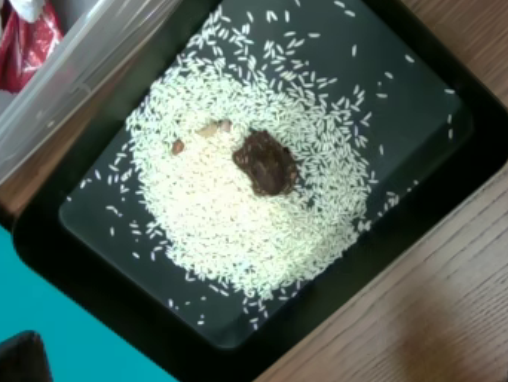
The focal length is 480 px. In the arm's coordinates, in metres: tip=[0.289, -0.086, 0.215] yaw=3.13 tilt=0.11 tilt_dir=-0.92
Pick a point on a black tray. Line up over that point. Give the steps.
Black tray: pixel (213, 350)
Where the gripper would land: (301, 118)
Offset right in the picture ≈ -0.063 m
Offset up in the picture ≈ -0.178 m
Picture right, in the arm's axes = (cos(yaw), sin(yaw)) = (cos(3.13), sin(3.13)) = (-1.000, 0.012)
Picture up, in the arm's axes = (-sin(yaw), cos(yaw)) = (-0.012, -1.000)
Move = offset right × picture right + offset up × picture up = -0.063 × (-1.000, 0.012) + (-0.178) × (-0.012, -1.000) = (0.065, 0.177) m
Target = tip + move = (0.289, -0.086) + (0.065, 0.177) = (0.354, 0.091) m
Distance to move = √(0.065² + 0.177²) = 0.189 m
Lined up already (within 0.02 m)? 0.189 ≥ 0.02, so no
